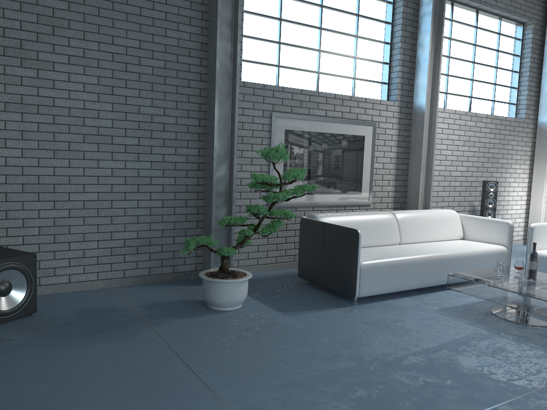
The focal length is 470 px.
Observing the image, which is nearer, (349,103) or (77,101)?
(77,101)

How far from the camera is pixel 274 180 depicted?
3679 millimetres

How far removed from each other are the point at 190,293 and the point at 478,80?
5.38 m

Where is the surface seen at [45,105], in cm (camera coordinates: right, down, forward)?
(-188, -82, 390)

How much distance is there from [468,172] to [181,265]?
4.42 meters

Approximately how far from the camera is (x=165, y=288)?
172 inches

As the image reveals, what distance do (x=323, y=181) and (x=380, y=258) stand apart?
58.9 inches

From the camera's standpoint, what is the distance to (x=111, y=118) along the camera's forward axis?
4.18m

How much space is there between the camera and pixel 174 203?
4565 millimetres

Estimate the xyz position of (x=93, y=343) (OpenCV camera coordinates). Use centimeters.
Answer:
(-116, 89, 304)

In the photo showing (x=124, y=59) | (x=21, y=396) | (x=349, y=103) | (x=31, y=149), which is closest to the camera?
(x=21, y=396)

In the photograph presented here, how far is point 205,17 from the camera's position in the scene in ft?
14.9

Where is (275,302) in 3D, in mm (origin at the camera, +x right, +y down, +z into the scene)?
(21, 840, 4059)

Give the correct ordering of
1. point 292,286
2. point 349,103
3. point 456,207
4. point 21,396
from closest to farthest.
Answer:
point 21,396 → point 292,286 → point 349,103 → point 456,207

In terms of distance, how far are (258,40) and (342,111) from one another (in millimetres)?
1258

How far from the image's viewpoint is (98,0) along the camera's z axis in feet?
13.2

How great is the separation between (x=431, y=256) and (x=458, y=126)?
2842mm

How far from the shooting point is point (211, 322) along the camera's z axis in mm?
3510

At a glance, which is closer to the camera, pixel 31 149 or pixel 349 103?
pixel 31 149

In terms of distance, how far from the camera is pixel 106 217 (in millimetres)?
4245

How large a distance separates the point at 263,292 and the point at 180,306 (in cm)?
84

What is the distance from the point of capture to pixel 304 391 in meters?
2.53

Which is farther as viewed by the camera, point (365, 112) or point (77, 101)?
point (365, 112)
